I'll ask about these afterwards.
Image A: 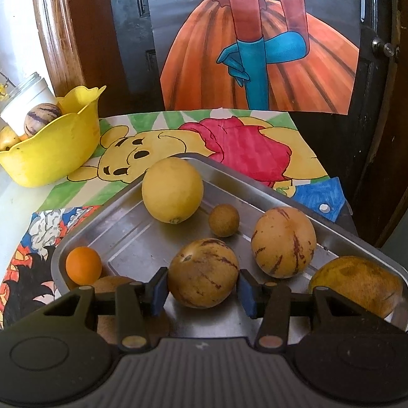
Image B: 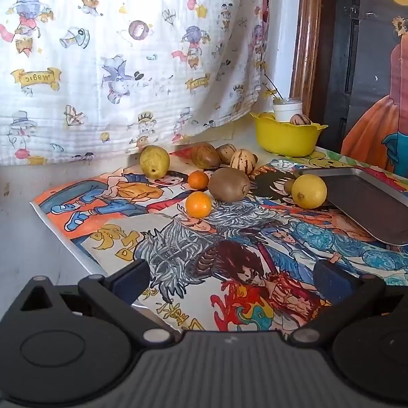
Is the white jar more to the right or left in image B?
Right.
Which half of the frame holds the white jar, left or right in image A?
Left.
